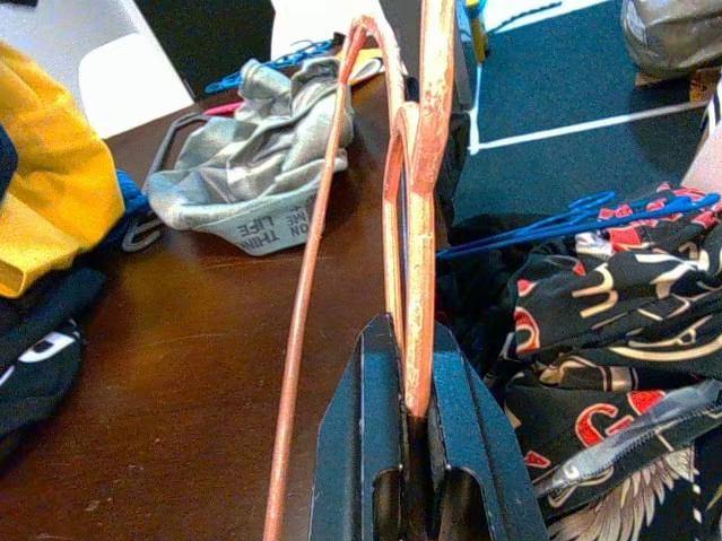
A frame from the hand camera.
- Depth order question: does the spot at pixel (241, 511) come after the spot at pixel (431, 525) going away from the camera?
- yes
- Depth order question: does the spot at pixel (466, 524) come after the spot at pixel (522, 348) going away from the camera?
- no
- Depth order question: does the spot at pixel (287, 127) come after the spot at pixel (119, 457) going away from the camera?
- yes
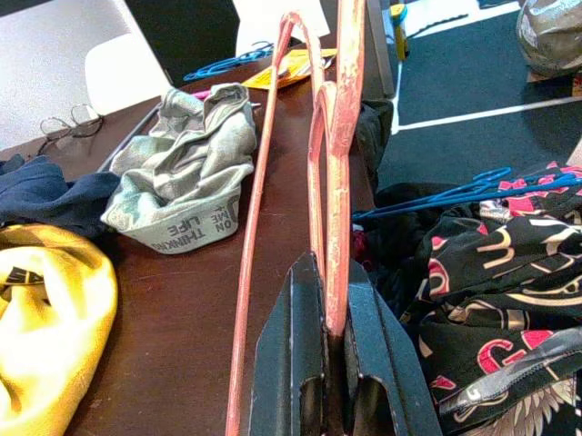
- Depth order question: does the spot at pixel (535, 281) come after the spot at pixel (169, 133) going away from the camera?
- no
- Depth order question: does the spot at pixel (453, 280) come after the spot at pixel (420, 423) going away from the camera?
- yes
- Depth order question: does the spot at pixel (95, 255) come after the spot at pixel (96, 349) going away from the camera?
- yes
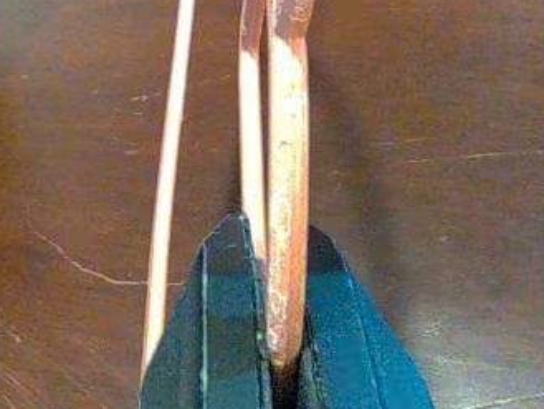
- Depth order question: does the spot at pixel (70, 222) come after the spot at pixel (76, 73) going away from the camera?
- no
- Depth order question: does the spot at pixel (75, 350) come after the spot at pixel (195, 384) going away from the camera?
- yes
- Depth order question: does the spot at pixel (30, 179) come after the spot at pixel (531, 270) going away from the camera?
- yes
